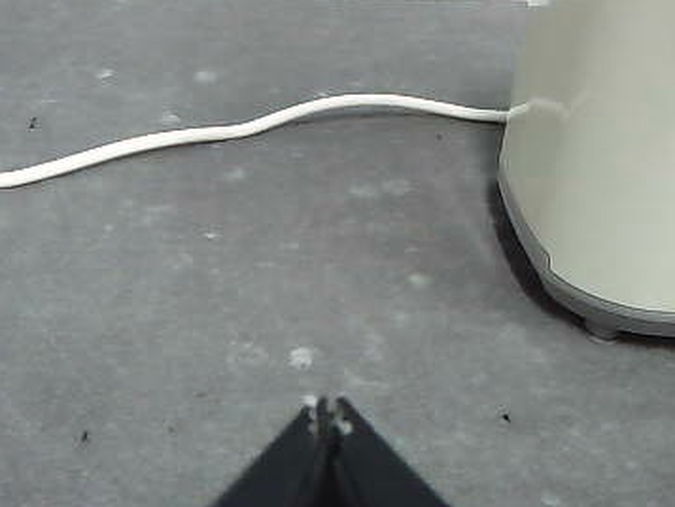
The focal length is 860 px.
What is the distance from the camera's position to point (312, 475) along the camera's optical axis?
0.355 ft

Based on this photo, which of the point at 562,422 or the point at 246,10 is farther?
the point at 246,10

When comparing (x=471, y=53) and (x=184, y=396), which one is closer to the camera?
(x=184, y=396)

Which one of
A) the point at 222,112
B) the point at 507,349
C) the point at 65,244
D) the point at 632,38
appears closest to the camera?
the point at 632,38

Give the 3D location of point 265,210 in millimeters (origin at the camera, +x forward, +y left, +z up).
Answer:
(421, 35, 21)

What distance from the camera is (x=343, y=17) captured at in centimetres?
68.1

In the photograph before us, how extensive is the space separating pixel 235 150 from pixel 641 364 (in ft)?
0.80

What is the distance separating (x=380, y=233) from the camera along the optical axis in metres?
0.41

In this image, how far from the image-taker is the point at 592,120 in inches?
12.16

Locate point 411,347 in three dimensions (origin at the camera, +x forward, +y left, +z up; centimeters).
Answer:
(33.9, -2.9, -3.7)

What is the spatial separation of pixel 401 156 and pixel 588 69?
0.600 feet

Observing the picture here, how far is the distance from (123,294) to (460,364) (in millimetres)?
141

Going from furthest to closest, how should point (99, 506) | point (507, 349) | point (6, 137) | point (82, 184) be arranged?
point (6, 137) > point (82, 184) > point (507, 349) > point (99, 506)

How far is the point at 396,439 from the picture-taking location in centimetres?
29.6

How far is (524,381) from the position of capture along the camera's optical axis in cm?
32.6

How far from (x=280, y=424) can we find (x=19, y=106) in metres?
0.30

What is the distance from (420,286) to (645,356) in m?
0.10

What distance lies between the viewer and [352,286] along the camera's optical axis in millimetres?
372

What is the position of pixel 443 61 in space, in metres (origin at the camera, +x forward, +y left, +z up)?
(0.611, -0.075, 0.137)

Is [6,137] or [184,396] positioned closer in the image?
[184,396]

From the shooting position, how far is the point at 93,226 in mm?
399

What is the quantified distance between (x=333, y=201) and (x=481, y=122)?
0.14m

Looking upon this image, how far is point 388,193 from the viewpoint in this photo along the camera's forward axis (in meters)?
0.44
